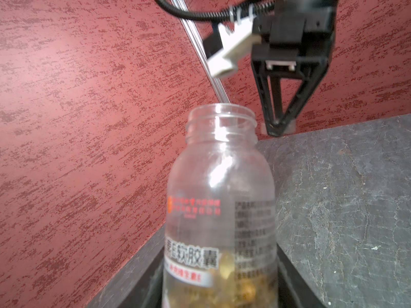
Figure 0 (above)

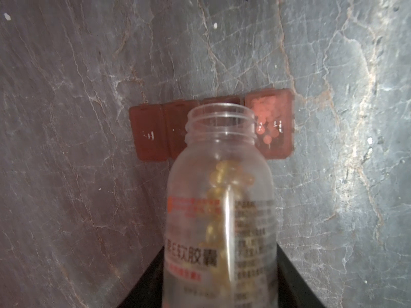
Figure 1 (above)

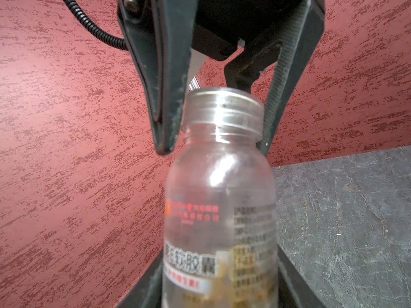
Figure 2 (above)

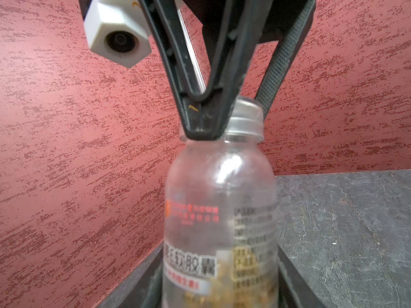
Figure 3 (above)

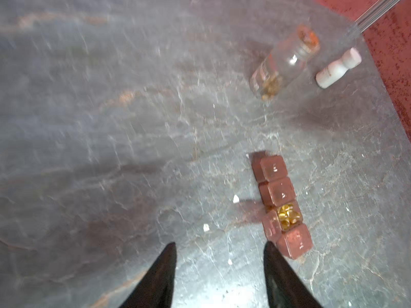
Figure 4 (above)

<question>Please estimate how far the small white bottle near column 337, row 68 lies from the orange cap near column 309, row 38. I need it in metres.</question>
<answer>0.172 m or so.</answer>
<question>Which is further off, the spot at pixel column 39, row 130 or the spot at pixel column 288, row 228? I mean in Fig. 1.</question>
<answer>The spot at pixel column 39, row 130, I'd say.</answer>
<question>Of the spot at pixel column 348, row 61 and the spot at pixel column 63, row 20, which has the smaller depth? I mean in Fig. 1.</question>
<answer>Looks like the spot at pixel column 348, row 61.</answer>
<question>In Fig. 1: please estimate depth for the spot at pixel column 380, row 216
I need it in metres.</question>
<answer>0.115 m.</answer>
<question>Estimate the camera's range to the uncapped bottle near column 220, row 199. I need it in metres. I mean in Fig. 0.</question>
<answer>I'd say 0.061 m.</answer>
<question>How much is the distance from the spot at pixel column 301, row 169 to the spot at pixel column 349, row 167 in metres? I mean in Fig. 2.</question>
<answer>Roughly 0.129 m.</answer>
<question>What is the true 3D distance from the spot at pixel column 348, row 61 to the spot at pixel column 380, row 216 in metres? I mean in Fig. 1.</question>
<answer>Around 0.104 m.</answer>
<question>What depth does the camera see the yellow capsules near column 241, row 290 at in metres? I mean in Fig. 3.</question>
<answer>The yellow capsules near column 241, row 290 sits about 0.055 m away.</answer>
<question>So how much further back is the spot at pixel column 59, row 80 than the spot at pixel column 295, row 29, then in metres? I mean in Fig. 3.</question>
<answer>The gap is 0.341 m.</answer>
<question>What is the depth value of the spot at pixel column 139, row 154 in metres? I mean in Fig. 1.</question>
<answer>Depth: 0.141 m.</answer>
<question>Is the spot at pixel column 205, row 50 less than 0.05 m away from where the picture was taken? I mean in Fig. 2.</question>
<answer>no</answer>
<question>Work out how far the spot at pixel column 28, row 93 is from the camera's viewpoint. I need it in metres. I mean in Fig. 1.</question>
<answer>That's 0.196 m.</answer>
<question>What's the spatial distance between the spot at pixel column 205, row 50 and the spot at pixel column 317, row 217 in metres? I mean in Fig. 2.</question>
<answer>About 0.368 m.</answer>
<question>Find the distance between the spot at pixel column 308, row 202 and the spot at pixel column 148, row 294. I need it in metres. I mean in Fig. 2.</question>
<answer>About 0.418 m, straight-line.</answer>
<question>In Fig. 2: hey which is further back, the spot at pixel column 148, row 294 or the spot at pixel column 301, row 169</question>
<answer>The spot at pixel column 301, row 169.</answer>
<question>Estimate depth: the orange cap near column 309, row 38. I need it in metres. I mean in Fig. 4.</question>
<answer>That's 0.204 m.</answer>
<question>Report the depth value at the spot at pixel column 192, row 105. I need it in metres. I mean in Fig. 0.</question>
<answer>0.726 m, roughly.</answer>
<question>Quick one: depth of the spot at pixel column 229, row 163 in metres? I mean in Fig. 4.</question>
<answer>It's roughly 0.225 m from the lens.</answer>
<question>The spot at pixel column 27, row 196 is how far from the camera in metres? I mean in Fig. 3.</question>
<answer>I'd say 0.375 m.</answer>
